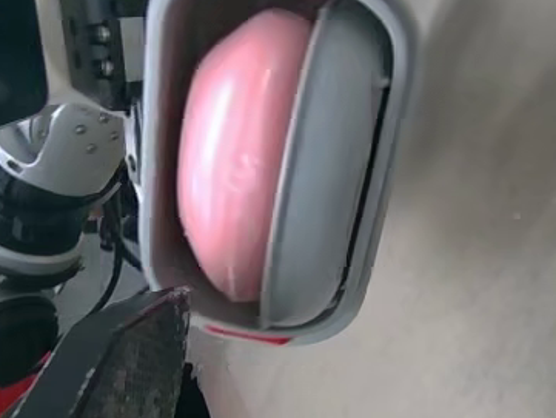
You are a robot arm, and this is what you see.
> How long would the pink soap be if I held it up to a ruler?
Approximately 4.3 cm.
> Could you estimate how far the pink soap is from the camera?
The depth is 8.9 cm.
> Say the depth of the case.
Roughly 8.9 cm from the viewpoint.
